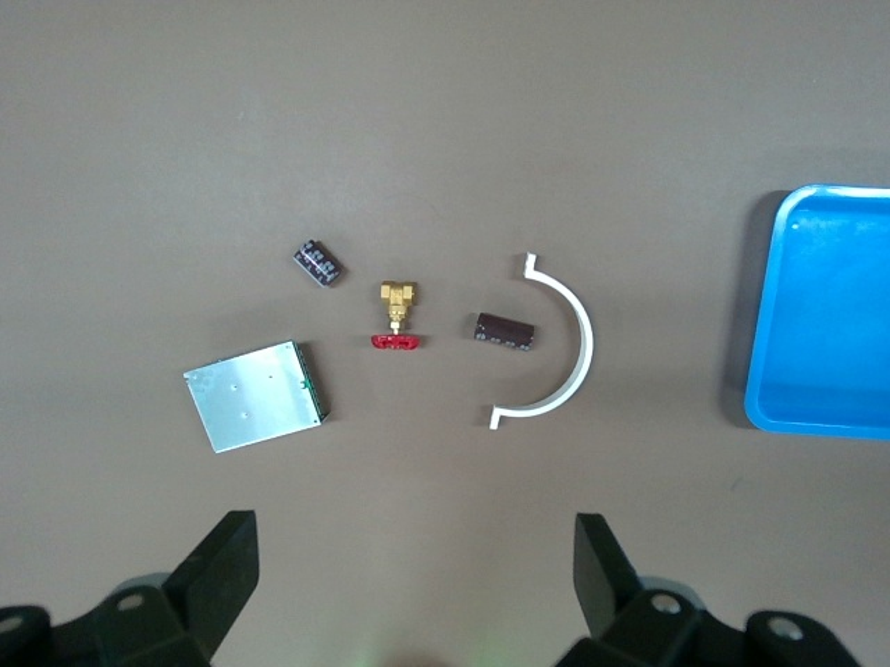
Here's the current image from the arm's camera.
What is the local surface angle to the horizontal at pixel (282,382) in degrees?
1 degree
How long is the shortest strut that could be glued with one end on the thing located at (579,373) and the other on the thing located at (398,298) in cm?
11.2cm
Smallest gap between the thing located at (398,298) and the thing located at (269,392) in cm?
10.2cm
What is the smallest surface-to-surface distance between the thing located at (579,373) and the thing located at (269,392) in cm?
18.4cm
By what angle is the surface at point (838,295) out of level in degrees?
0 degrees
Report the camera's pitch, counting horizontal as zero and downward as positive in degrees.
80 degrees
